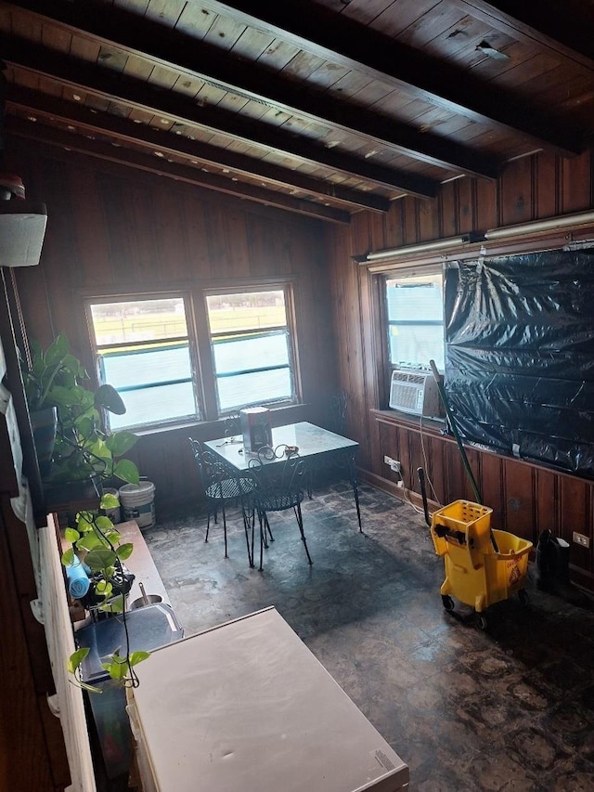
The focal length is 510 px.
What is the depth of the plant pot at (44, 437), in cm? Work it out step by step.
Edge pixels: (41, 408), (47, 475)
Actual size ≈ 18.2 cm
Apparent size = √((47 - 41)² + (475 - 408)²) = 67 px
Distance = focal length · actual size / apparent size = 510 · 18.2 / 67 = 138.5 cm
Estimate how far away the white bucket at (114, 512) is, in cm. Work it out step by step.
Edge pixels: (110, 487), (114, 525)
Actual size ≈ 33.0 cm
Apparent size = √((114 - 110)² + (525 - 487)²) = 38 px
Distance = focal length · actual size / apparent size = 510 · 33.0 / 38 = 442.9 cm
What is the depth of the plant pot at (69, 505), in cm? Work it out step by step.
Edge pixels: (43, 493), (102, 493)
Actual size ≈ 14.6 cm
Apparent size = 102 - 43 = 59 px
Distance = focal length · actual size / apparent size = 510 · 14.6 / 59 = 126.2 cm
